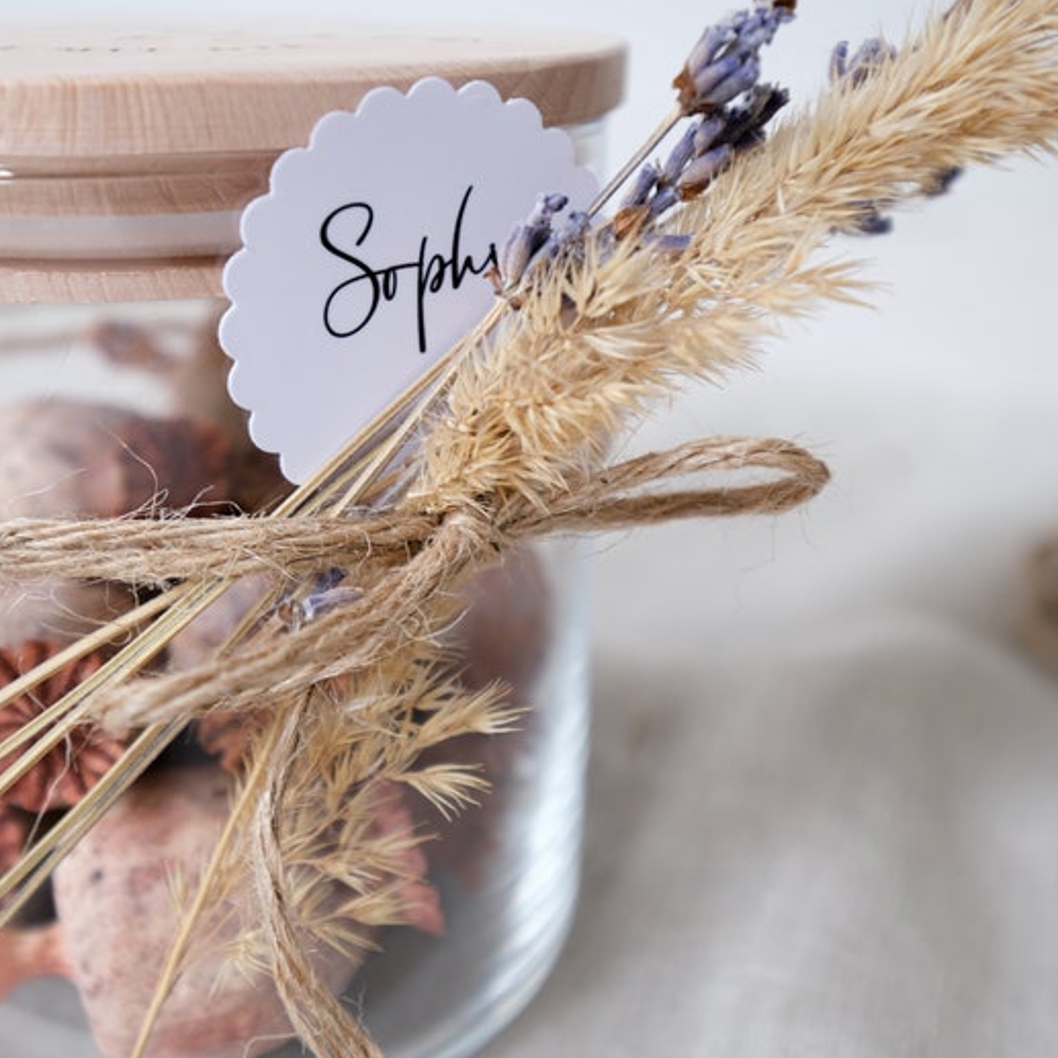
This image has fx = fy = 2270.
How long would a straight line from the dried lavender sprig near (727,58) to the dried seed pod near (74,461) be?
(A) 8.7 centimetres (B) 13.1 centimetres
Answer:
(A) 8.7 centimetres
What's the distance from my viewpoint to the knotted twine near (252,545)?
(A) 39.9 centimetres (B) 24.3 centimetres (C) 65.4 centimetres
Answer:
(B) 24.3 centimetres
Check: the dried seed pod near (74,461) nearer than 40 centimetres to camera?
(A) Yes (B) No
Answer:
(A) Yes
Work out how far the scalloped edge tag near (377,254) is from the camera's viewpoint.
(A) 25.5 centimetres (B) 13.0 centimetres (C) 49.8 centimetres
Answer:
(A) 25.5 centimetres
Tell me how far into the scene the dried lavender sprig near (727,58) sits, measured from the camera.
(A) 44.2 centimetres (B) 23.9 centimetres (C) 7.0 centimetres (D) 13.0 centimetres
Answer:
(B) 23.9 centimetres
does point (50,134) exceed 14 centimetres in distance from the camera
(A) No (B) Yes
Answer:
(B) Yes
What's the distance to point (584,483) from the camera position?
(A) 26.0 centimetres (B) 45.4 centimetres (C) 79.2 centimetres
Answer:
(A) 26.0 centimetres
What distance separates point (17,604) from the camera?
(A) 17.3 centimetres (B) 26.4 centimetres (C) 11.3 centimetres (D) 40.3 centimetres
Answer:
(B) 26.4 centimetres
